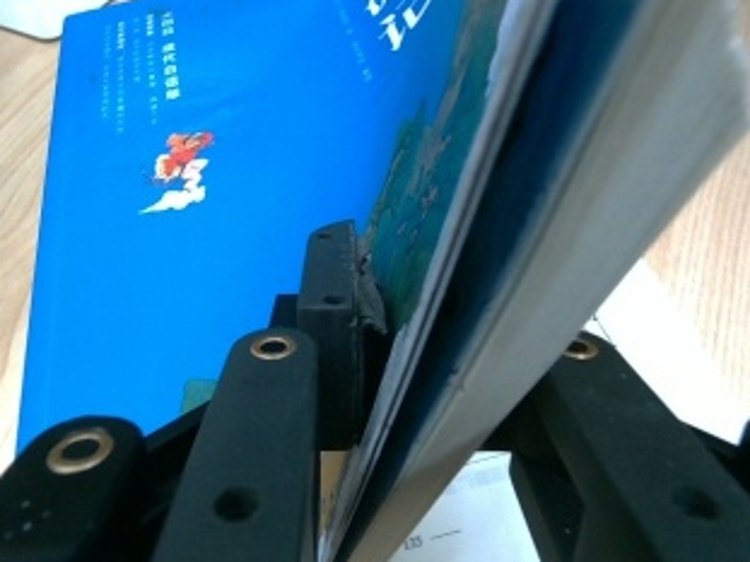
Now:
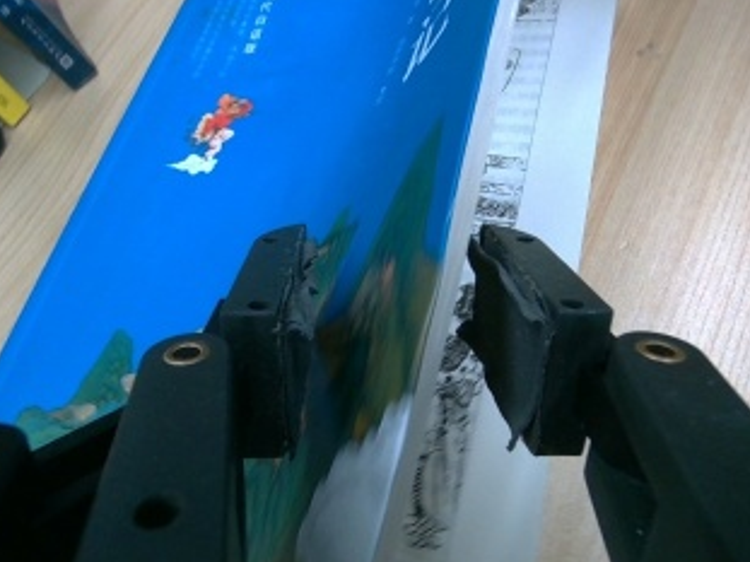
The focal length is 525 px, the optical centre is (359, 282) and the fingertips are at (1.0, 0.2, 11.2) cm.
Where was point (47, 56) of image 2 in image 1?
out of view
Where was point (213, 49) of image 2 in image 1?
[125, 105]
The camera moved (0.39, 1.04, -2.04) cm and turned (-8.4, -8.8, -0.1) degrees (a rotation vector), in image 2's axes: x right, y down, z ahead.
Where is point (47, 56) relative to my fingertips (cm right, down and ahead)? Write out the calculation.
Same point in image 1: out of view, so can't triangulate
Depth by eye ≈ 23.9 cm
Right of the camera ≈ -14.4 cm
Down from the camera ≈ -10.4 cm
Offset = (right, down, depth) - fingertips = (-14.4, -10.4, 23.9) - (1.0, 0.2, 11.2) = (-15.4, -10.6, 12.7) cm
Would the fingertips close on that exact spot? no
